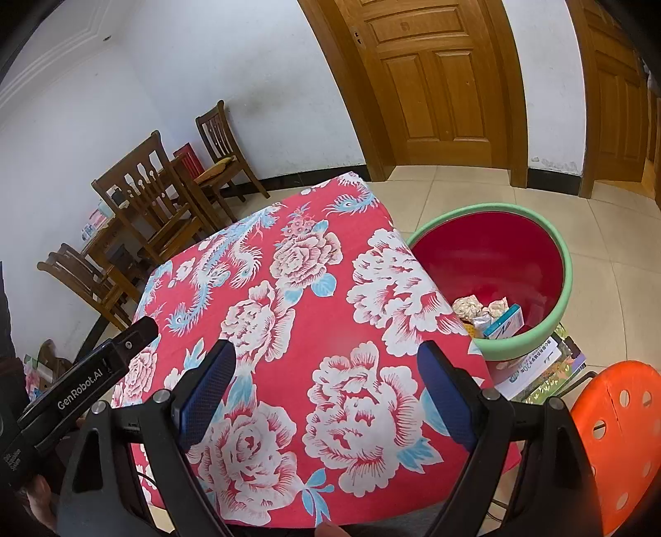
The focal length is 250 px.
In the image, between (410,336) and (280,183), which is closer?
(410,336)

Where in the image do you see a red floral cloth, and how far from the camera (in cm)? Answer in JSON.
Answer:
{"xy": [314, 314], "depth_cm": 29.0}

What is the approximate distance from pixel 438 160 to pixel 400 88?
0.524m

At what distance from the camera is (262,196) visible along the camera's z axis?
213.3 cm

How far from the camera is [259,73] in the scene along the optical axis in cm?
124.7

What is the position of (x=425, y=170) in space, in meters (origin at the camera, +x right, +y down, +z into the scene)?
(0.624, -0.664, 1.461)

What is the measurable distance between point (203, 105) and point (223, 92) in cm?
29.8

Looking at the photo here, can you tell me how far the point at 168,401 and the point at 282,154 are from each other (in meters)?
1.953

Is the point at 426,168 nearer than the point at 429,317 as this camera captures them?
No

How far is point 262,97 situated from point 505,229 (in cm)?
173.0

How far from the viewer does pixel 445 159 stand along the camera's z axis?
138.8 centimetres

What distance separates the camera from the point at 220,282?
0.410 metres

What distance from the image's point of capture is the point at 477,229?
0.364 meters

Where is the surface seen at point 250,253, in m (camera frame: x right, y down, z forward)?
(-0.138, -0.036, 0.437)

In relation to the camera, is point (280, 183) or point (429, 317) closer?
point (429, 317)

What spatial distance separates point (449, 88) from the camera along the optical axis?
102.5 cm

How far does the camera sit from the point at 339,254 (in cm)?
34.4

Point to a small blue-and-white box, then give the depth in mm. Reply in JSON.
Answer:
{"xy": [506, 324], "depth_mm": 381}

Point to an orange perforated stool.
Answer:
[620,446]

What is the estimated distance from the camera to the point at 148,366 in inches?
13.09
